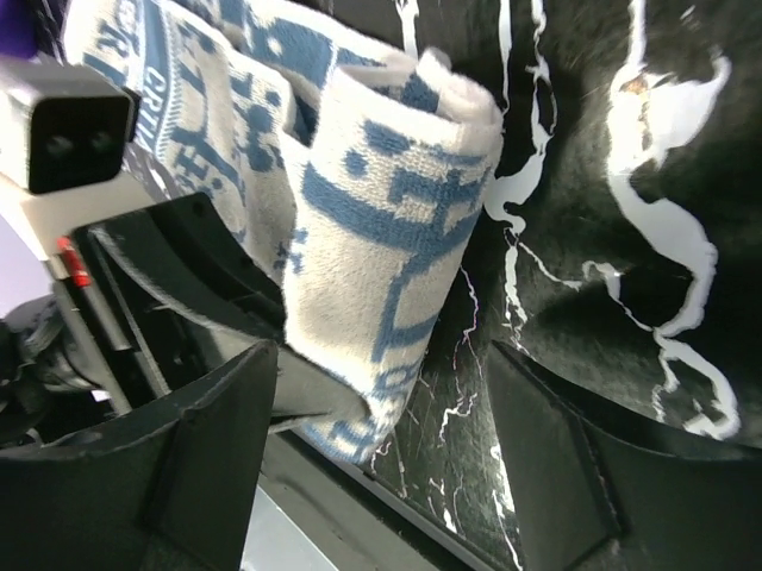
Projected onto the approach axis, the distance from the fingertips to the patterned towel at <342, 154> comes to 0.023 m.
